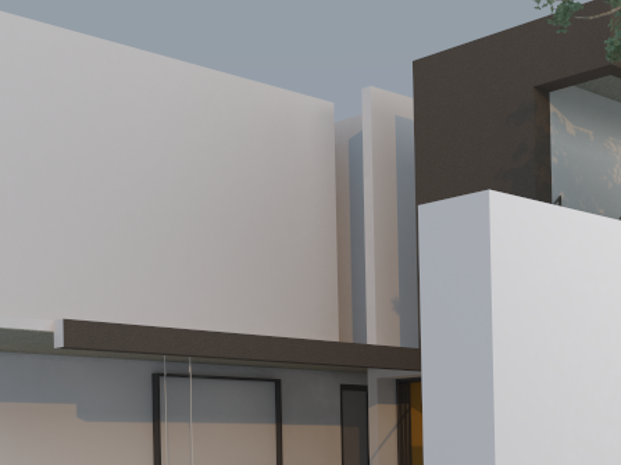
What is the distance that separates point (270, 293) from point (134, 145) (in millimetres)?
2585

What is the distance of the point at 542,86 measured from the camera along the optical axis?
1412 centimetres

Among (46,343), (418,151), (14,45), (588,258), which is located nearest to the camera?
(588,258)

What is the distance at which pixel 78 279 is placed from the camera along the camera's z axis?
13713mm

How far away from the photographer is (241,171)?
15.7 meters

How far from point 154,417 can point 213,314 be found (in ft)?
5.18

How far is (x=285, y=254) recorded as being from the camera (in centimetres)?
1599

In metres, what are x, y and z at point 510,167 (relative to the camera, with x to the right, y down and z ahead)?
(2.25, -0.72, 14.18)

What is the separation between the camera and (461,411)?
643 centimetres

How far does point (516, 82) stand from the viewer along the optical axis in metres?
14.3

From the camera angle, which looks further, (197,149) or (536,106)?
(197,149)

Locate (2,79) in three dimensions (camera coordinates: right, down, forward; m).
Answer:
(-3.26, -1.58, 13.48)

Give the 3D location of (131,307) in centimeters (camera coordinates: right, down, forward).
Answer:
(-205, 85, 1415)

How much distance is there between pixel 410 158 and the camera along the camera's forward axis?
16.7 m

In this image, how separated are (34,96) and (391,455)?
6.18m

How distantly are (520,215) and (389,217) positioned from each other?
31.5 ft

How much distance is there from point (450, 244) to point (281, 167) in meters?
9.65

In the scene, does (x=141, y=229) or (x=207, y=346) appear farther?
(x=141, y=229)

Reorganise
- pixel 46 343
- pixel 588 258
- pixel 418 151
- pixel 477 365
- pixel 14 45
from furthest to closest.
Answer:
pixel 418 151 > pixel 14 45 > pixel 46 343 > pixel 588 258 > pixel 477 365

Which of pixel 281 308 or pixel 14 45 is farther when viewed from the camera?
pixel 281 308

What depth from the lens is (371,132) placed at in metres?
16.3

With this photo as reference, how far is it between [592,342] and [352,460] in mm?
9718

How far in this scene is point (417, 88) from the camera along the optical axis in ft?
50.4
